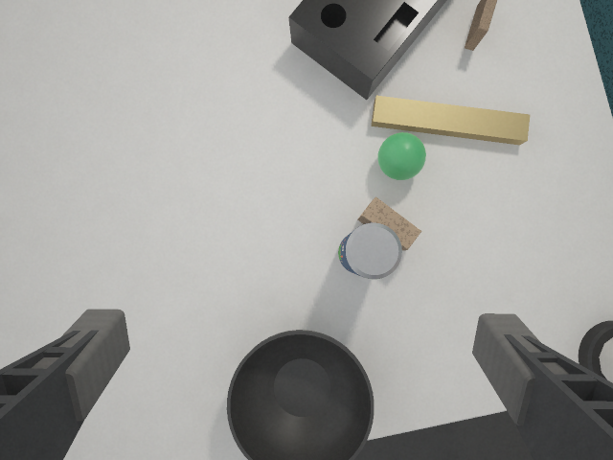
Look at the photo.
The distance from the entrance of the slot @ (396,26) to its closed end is 19 millimeters.
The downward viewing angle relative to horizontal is 86 deg.
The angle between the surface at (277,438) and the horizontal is 48 deg.
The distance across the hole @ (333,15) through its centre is 30 millimeters.
